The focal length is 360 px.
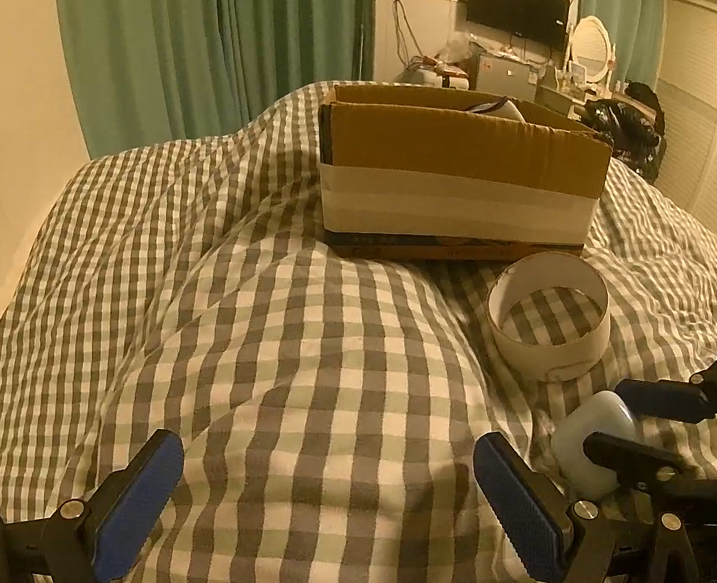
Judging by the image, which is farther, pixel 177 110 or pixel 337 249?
pixel 177 110

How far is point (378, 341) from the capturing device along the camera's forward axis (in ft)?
0.517

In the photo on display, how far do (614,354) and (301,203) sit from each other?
0.847ft

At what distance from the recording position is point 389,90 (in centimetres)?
33.7

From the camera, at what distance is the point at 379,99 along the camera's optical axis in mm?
343

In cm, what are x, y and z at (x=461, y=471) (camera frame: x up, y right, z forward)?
(-6.3, 3.9, 11.4)

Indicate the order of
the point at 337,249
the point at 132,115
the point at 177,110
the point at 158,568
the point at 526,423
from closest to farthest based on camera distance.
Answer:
the point at 158,568 → the point at 526,423 → the point at 337,249 → the point at 132,115 → the point at 177,110

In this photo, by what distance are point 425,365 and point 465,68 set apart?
219.6 cm

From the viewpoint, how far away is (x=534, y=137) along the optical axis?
19.8 centimetres

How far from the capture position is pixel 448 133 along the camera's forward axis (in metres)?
0.199

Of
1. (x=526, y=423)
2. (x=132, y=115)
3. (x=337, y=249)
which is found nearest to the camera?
(x=526, y=423)

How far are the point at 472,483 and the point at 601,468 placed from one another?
0.076 meters

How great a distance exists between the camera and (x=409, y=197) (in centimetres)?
22.7

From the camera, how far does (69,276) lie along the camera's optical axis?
0.979 ft

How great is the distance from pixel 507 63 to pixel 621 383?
2.133 metres

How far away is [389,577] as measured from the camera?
0.085 metres

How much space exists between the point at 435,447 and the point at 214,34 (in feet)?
7.701

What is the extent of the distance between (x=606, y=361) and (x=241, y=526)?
199 mm

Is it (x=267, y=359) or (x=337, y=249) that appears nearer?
(x=267, y=359)

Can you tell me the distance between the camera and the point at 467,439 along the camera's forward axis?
0.417 feet

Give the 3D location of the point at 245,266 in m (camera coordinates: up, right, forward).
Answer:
(0.016, -0.067, 0.207)

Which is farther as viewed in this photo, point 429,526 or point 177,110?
point 177,110

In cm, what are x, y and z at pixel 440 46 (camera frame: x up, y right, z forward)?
(156.9, 54.7, 185.6)
